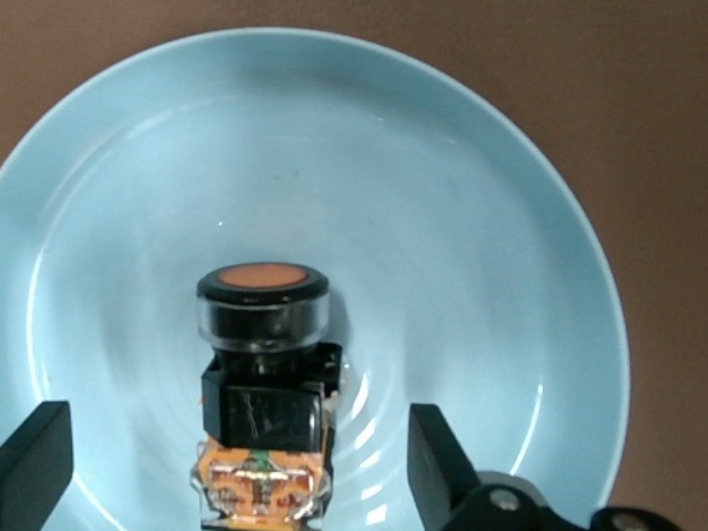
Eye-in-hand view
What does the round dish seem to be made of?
Glazed ceramic or plastic
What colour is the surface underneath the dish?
The surface underneath is brown.
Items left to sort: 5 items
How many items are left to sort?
There are 5 items left to sort.
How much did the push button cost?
I can't tell the push button's price from a photo.
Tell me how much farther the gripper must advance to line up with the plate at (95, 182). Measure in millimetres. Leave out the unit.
12
